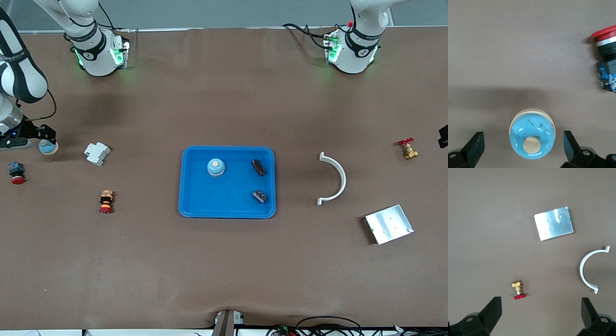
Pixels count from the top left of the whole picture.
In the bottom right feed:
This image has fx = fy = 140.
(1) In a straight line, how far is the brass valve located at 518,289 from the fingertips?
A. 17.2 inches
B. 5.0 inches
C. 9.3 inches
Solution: A. 17.2 inches
